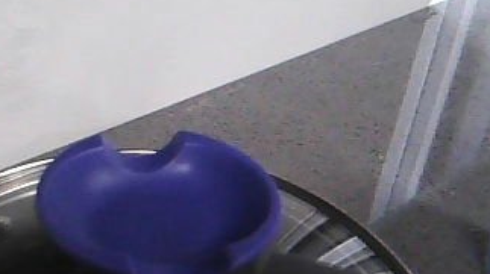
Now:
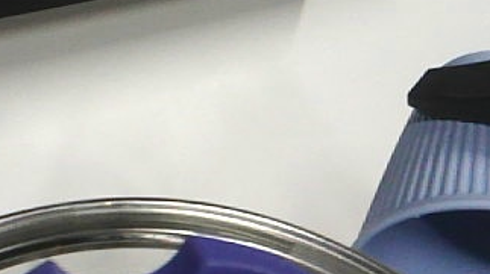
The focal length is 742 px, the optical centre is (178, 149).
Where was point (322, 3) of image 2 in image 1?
out of view
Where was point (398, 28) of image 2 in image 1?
out of view
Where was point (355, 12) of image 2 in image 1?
out of view
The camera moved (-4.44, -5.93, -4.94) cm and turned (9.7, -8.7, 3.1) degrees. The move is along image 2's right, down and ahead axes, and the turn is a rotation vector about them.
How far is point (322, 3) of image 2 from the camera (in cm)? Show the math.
Same point in image 1: out of view, so can't triangulate
Estimated depth ≈ 53.1 cm
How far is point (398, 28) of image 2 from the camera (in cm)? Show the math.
Same point in image 1: out of view, so can't triangulate
Estimated depth ≈ 58.4 cm
